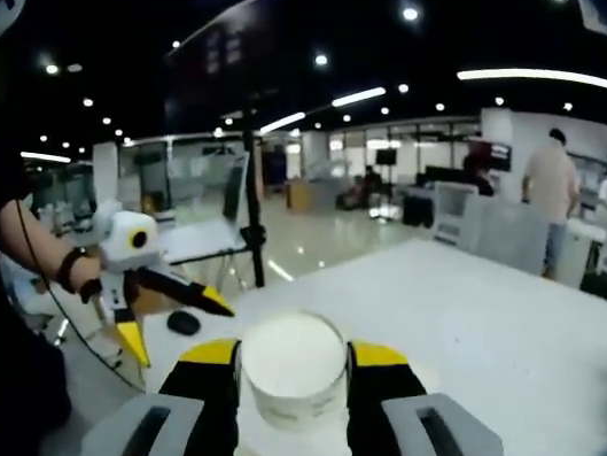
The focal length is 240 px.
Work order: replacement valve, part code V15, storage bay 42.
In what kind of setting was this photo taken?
A large indoor office or workshop

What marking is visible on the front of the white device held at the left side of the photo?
A dark circle with a yellow centre

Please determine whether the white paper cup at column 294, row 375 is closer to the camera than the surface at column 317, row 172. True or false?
True.

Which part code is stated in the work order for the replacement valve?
V15

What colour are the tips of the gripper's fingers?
The tips of the gripper's fingers are yellow.

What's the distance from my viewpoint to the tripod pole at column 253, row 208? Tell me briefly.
I'd estimate 0.782 m.

